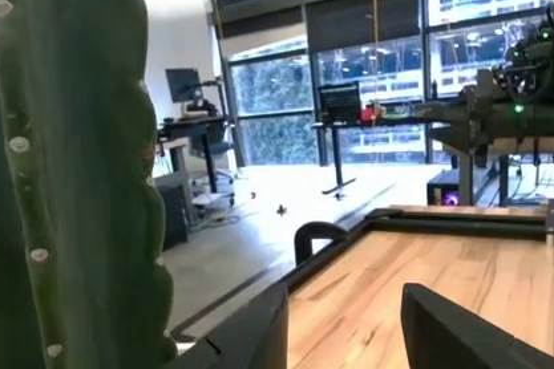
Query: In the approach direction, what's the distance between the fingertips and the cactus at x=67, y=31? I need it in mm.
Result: 28
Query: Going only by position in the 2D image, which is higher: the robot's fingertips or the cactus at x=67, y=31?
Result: the cactus at x=67, y=31
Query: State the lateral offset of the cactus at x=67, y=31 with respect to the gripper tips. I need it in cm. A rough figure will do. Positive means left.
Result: 7
